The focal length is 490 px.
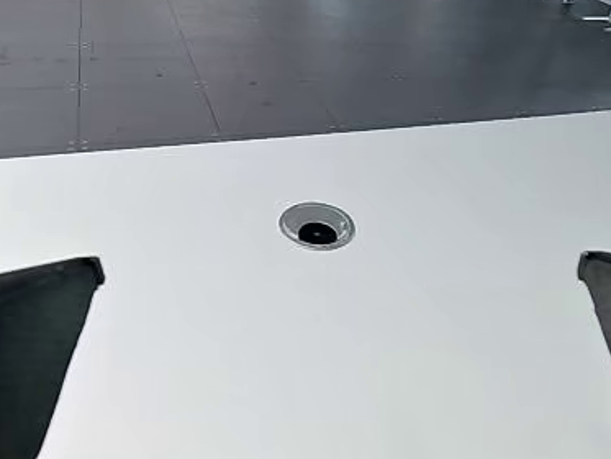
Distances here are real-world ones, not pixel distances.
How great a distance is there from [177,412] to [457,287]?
0.213 meters

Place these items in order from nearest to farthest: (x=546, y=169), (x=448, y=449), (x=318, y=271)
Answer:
1. (x=448, y=449)
2. (x=318, y=271)
3. (x=546, y=169)

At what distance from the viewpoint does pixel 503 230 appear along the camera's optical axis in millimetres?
430

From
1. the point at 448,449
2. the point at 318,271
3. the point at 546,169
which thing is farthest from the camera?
the point at 546,169

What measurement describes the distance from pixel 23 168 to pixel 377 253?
29.8 centimetres

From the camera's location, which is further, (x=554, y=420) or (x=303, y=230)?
(x=303, y=230)

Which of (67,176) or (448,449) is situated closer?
(448,449)

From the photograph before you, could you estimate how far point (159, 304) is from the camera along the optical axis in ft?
1.114

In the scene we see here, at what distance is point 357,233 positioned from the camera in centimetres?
41.2

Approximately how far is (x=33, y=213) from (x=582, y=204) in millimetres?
485

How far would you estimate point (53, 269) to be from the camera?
3.70 inches

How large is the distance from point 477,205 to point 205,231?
24.8 cm

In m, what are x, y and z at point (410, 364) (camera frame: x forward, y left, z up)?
(0.307, -0.067, -0.087)

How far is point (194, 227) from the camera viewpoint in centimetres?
40.5

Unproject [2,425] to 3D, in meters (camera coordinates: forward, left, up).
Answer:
(0.077, 0.043, -0.029)

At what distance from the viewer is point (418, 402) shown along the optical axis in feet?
0.933

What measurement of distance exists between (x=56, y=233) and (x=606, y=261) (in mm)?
383

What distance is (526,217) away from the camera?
0.449 m

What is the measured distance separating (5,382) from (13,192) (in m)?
0.391

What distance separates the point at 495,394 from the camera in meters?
0.290

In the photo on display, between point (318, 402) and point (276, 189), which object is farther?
point (276, 189)

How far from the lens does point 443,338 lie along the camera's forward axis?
1.067ft

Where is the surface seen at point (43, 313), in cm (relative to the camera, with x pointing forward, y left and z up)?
(9.0, 4.3, -1.4)
